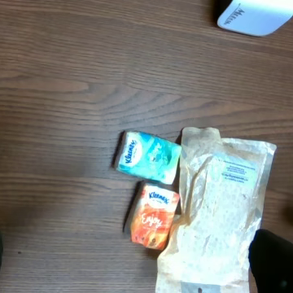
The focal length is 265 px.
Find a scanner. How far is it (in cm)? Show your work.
Location: (255, 12)
Endpoints: (216, 18), (291, 18)
Apparent size = 291 − 216 = 75 px
Actual size ≈ 9.3 cm
Distance = focal length × actual size / apparent size = 265 × 9.3 / 75 = 32.9 cm
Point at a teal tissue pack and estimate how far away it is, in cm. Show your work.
Location: (148, 156)
Endpoints: (116, 148), (176, 163)
Apparent size = √((176 − 116)² + (163 − 148)²) = 62 px
Actual size ≈ 7.8 cm
Distance = focal length × actual size / apparent size = 265 × 7.8 / 62 = 33.3 cm
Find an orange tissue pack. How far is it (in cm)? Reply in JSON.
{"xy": [152, 216], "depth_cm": 33.2}
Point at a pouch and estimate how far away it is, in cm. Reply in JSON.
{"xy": [219, 212], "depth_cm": 33.9}
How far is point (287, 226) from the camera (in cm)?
40.4
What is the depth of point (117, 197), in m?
0.350
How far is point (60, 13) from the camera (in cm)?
33.4
